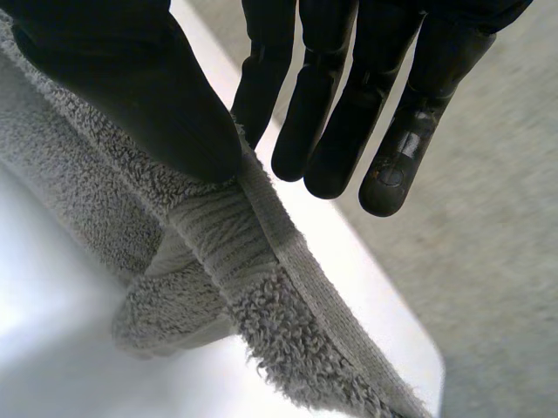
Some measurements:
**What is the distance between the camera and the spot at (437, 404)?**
about 60.5 centimeters

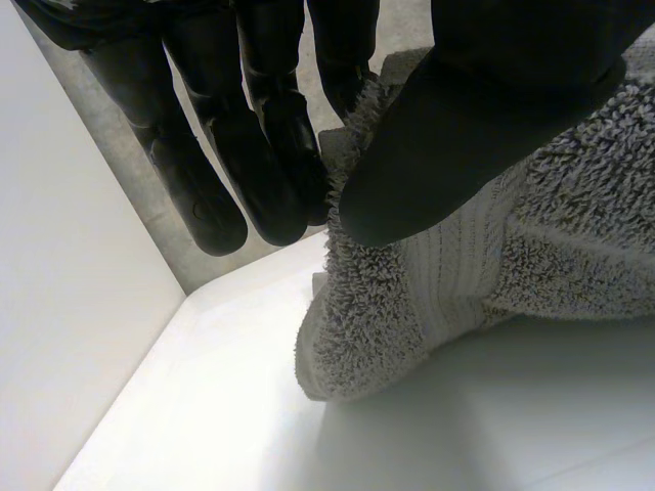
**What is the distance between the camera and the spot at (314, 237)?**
about 67.0 centimeters

